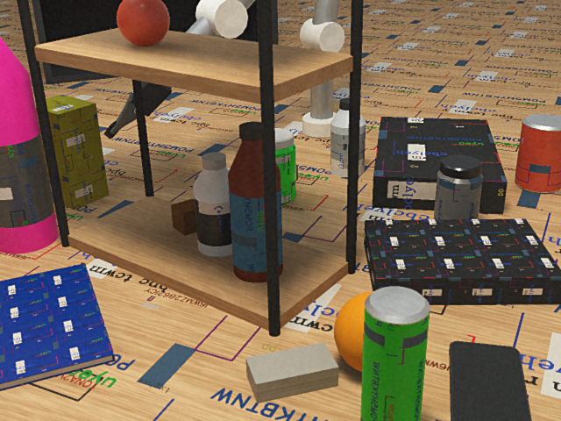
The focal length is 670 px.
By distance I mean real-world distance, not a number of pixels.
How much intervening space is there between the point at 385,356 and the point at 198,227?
380 mm

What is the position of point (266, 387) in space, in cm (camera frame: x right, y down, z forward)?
(-1.3, 16.7, 63.6)

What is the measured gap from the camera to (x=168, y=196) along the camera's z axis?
108.3cm

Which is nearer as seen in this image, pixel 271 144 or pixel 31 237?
pixel 271 144

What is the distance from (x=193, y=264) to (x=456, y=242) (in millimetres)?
331

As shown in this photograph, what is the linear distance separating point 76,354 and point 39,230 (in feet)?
0.911

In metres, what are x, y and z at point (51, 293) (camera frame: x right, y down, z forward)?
(-0.275, 0.099, 0.809)

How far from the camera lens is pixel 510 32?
2219 millimetres

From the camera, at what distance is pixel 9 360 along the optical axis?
69.3 cm

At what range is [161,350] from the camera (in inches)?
28.29

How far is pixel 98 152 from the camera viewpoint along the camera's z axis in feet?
3.451

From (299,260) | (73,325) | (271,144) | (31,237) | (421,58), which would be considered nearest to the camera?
(271,144)

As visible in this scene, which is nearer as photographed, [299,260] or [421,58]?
[299,260]

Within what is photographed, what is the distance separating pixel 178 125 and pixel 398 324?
0.966 metres

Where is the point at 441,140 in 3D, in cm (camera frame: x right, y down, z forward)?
(27.1, -11.7, 113.4)

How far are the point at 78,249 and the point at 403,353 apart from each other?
54.0 centimetres

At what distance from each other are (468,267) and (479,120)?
51.7cm

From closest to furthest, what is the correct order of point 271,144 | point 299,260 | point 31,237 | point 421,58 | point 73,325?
point 271,144
point 73,325
point 299,260
point 31,237
point 421,58

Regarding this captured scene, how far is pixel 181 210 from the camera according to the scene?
91.3cm

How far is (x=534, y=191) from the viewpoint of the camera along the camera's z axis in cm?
105.5

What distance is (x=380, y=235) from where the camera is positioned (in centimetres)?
86.4

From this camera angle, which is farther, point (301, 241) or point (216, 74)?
point (301, 241)

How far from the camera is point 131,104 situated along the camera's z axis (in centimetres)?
106.8
